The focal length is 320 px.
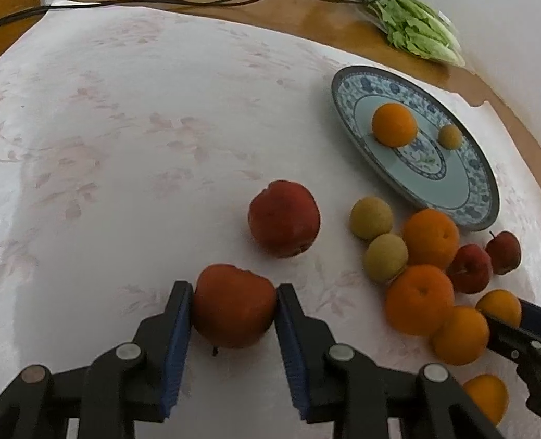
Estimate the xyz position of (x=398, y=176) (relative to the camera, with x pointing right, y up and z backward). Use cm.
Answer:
(9.1, 3.0, -21.1)

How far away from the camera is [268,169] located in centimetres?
18.0

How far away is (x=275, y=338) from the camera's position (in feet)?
0.427

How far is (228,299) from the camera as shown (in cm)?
10.4

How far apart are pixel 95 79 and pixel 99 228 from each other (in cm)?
12.0

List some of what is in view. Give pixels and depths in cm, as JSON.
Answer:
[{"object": "red apple", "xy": [234, 315], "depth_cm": 10.3}]

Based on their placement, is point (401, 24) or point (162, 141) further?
point (401, 24)

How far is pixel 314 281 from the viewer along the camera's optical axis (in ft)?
0.496

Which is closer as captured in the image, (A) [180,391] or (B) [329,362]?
(B) [329,362]

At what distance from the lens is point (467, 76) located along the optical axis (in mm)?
499

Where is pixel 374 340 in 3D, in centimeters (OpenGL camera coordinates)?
(5.2, -5.9, -14.4)

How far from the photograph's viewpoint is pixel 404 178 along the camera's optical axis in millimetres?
212

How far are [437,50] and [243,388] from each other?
535mm

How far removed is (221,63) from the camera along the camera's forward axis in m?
0.230

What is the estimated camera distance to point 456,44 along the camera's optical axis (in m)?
0.420

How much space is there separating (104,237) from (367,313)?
0.131 metres

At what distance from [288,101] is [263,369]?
181 mm
